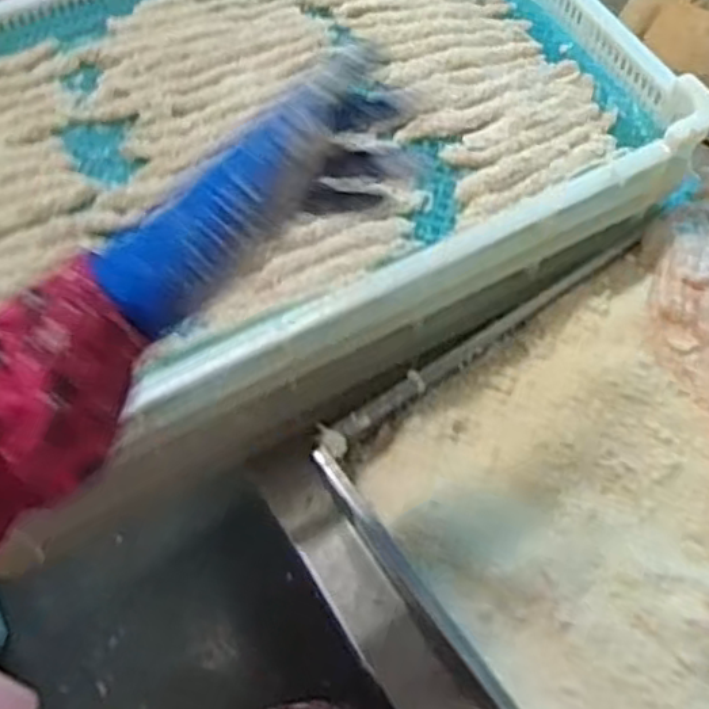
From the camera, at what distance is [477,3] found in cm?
69.9

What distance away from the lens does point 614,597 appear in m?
0.55

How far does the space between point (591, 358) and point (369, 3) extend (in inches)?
13.84

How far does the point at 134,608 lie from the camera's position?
151.0 cm

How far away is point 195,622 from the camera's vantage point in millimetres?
1520

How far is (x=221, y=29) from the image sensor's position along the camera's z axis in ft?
2.29

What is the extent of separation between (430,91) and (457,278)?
166 millimetres

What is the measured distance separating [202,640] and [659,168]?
3.853ft

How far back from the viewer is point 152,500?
65.6 cm

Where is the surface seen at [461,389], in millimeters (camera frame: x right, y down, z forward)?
(77, 20, 630)

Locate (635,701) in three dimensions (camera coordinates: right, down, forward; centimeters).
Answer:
(16.0, 18.9, 53.3)

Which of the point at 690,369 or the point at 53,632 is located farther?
the point at 53,632

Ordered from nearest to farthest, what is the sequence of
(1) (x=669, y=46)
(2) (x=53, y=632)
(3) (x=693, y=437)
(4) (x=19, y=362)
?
(4) (x=19, y=362), (3) (x=693, y=437), (1) (x=669, y=46), (2) (x=53, y=632)

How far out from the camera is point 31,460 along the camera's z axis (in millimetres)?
346

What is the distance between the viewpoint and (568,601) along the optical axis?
0.55 metres

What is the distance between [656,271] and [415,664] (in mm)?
315

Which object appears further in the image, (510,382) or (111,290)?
(510,382)

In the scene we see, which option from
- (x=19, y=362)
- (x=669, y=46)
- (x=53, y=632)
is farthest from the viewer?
(x=53, y=632)

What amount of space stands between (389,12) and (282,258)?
0.26 metres

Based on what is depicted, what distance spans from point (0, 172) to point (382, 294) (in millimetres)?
310

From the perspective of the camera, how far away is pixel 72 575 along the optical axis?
1.49 meters

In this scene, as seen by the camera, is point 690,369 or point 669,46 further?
point 669,46

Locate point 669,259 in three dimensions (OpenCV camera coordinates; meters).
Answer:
(0.230, -0.072, 0.622)
